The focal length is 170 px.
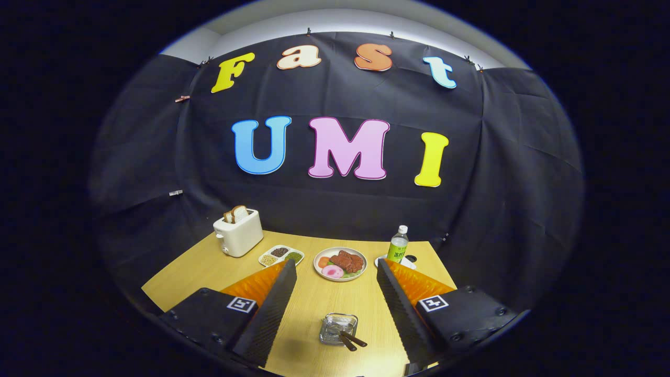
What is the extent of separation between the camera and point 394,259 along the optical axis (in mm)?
534

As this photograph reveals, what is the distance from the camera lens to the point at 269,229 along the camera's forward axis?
2.915 ft

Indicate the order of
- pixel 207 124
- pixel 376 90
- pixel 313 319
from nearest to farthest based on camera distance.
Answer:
pixel 313 319 < pixel 376 90 < pixel 207 124

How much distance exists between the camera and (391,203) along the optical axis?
79.8cm

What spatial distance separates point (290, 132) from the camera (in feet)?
2.295

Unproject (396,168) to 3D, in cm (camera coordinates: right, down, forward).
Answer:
(25.8, -14.0, 73.7)

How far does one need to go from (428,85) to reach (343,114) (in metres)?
0.475

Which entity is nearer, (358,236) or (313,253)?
(313,253)

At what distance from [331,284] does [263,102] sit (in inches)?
36.45

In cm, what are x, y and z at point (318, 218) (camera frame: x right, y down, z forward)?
(-10.4, 12.9, 84.4)

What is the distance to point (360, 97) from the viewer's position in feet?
2.056

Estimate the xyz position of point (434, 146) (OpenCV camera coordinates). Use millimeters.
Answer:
(445, -264, 688)

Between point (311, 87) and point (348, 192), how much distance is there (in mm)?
594

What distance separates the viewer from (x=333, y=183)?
777mm

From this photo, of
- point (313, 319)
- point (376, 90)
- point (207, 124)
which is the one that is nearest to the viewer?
point (313, 319)

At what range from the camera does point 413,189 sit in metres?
0.768

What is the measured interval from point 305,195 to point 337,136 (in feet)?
1.127

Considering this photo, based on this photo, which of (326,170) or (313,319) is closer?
(313,319)

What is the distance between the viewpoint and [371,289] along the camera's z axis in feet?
1.580

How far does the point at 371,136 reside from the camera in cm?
69.0

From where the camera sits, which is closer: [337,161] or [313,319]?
[313,319]

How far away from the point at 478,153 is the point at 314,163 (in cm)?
87.3

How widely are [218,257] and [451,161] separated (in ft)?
3.998
